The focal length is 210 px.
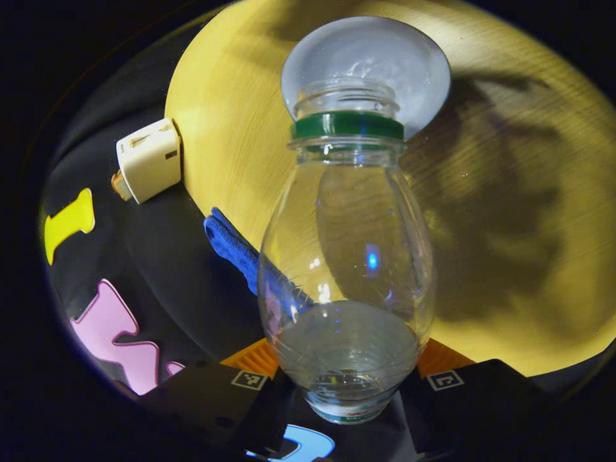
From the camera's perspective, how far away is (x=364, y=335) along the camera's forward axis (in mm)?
64

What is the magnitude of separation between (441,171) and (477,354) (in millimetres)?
368

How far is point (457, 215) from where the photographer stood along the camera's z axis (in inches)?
4.97

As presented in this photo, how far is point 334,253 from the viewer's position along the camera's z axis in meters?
0.067

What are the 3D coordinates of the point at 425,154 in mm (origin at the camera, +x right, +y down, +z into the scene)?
(80, -62, 118)

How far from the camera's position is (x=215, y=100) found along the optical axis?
211 mm

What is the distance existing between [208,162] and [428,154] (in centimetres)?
33.8

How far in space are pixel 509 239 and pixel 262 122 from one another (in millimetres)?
268

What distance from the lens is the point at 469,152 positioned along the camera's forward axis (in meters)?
0.094

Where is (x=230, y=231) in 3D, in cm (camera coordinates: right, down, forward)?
(-15.7, 0.0, 39.1)

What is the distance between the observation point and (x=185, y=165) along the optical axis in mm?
404

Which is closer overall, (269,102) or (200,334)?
(269,102)

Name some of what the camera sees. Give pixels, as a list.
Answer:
- teacup (365, 67)

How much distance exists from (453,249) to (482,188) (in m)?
0.070

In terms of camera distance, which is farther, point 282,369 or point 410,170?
point 410,170

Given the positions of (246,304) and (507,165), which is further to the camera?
(246,304)

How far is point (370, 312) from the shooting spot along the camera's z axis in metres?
0.065

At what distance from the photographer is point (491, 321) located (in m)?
0.153
